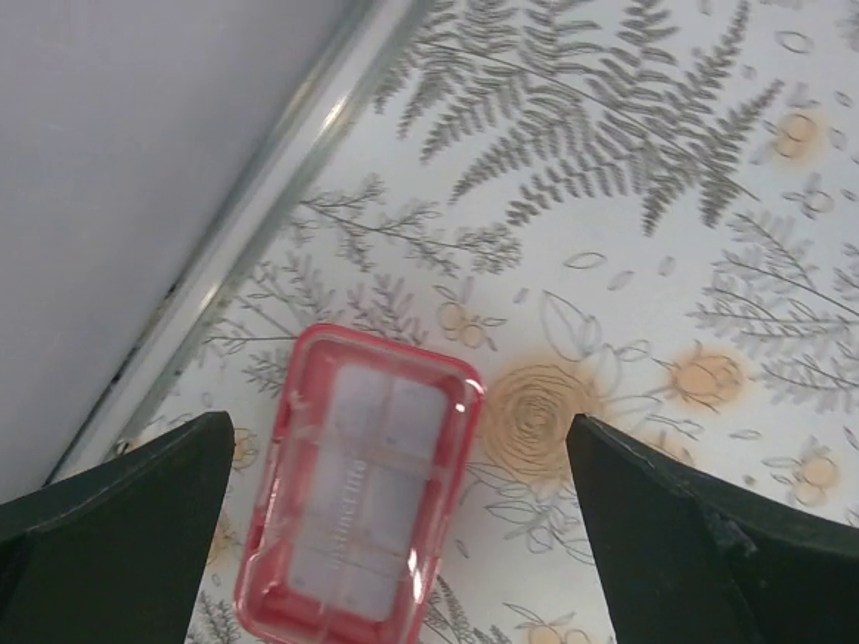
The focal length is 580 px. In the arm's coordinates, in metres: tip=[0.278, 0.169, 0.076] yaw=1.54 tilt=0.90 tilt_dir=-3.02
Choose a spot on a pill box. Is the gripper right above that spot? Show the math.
Pill box: at (377, 414)
Where the gripper would land: (433, 411)
Offset right in the picture ≈ -0.022 m
Offset up in the picture ≈ -0.001 m
Picture right, in the arm's axes = (cos(yaw), sin(yaw)) = (cos(1.54), sin(1.54)) = (0.031, 1.000)
Picture up, in the arm's axes = (-sin(yaw), cos(yaw)) = (-1.000, 0.031)
Move = offset right * picture right + offset up * picture up = -0.022 * (0.031, 1.000) + (-0.001) * (-1.000, 0.031) = (0.000, -0.022) m
New position = tip + move = (0.278, 0.169) + (0.000, -0.022) = (0.278, 0.147) m
Distance to move = sqrt(0.000^2 + (-0.022)^2) = 0.022 m
Lined up (within 0.02 m)? 0.022 >= 0.02, so no
